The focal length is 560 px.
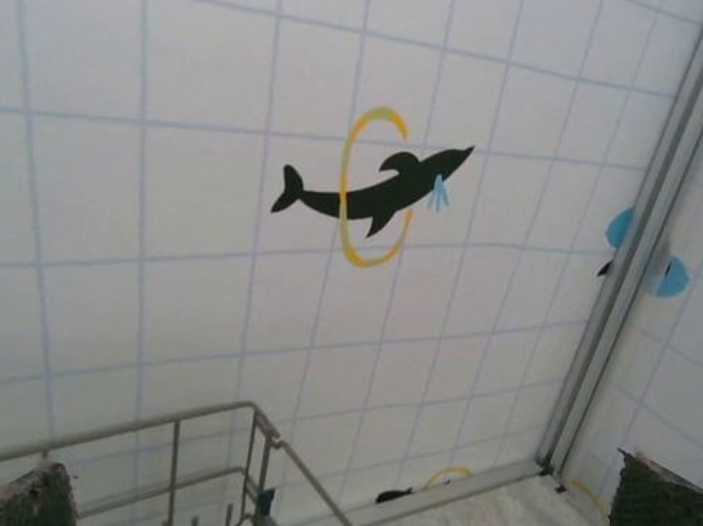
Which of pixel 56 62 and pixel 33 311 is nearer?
pixel 56 62

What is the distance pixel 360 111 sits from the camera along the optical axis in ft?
1.372

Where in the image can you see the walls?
(95, 166)

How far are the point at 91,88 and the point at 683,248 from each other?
580 millimetres

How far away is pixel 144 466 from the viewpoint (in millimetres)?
441

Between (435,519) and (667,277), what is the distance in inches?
14.26

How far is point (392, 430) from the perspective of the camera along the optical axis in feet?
1.889

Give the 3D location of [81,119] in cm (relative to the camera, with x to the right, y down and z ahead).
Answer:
(-15.9, -8.4, 33.0)

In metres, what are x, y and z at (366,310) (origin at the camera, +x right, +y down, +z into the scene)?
(0.013, 0.042, 0.495)

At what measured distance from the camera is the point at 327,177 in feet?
1.396

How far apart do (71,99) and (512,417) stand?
574 millimetres

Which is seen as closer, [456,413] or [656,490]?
[656,490]

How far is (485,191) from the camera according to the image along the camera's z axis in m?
0.508

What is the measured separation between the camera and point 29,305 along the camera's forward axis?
352 millimetres

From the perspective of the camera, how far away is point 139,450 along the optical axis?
17.12 inches

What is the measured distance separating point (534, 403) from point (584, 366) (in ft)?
0.245

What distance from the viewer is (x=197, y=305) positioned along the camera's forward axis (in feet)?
1.352

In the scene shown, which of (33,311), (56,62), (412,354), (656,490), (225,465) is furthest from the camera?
(412,354)

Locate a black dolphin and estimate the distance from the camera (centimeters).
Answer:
(375,195), 45.3 centimeters
